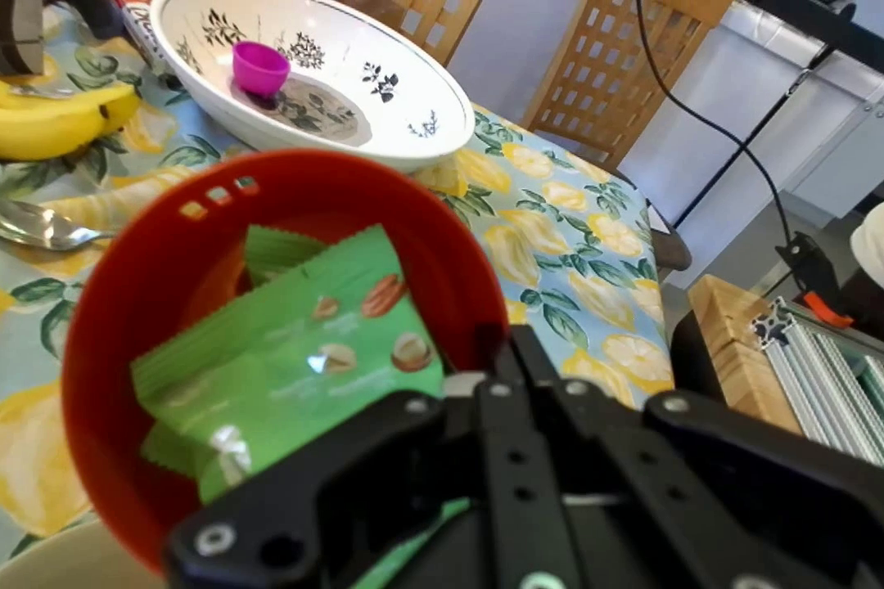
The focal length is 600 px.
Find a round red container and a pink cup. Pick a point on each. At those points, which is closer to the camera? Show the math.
Round red container: pixel (110, 344), depth ~ 15.8 cm
Pink cup: pixel (262, 68), depth ~ 58.9 cm
Comparison: 15.8 < 58.9
Answer: round red container
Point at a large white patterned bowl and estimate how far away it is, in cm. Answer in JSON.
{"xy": [397, 81], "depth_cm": 71.9}
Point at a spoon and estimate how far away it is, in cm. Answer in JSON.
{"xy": [40, 227], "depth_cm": 38.4}
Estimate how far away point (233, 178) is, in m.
0.165
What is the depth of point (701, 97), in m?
1.863
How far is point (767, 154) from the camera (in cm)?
190.1
